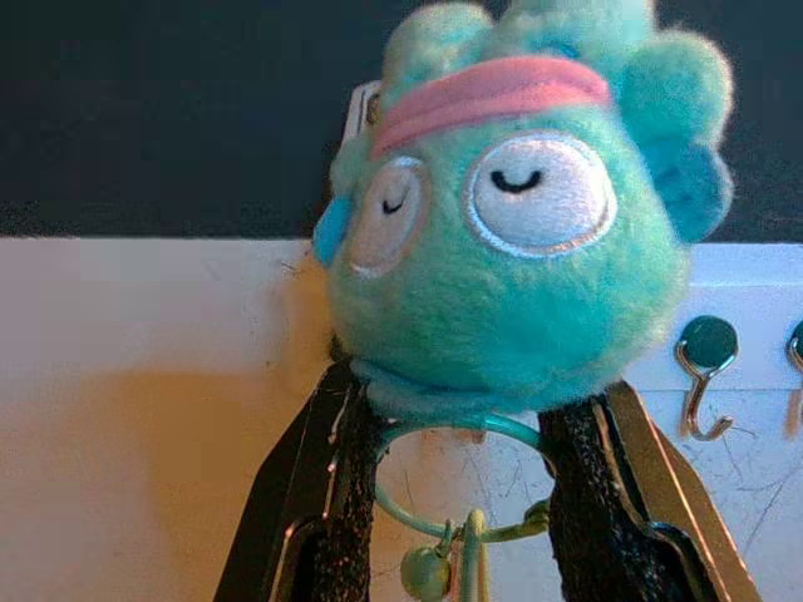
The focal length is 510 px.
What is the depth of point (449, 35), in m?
0.091
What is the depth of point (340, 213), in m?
0.100
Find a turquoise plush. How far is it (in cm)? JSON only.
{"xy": [472, 326], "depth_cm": 7.5}
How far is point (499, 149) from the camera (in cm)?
7.7
